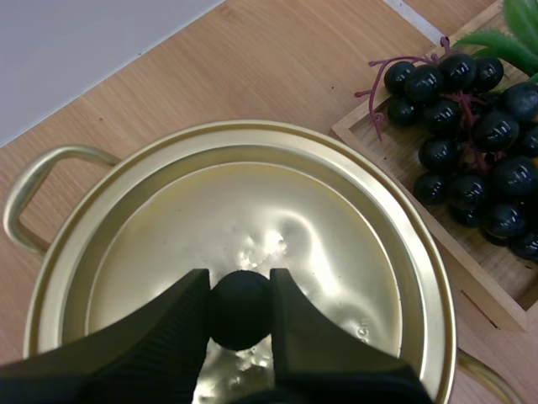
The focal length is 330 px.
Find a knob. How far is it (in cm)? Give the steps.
Position in the image: (239, 307)
Opposite edges: (239, 270), (239, 350)
Span in the image = 350 - 270 = 80 px
Real span ≈ 2.8 cm
Depth = focal length × real span / span in the image = 330 × 2.8 / 80 = 11.5 cm
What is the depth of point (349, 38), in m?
0.26
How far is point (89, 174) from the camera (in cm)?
22.7
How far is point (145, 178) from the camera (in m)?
0.15
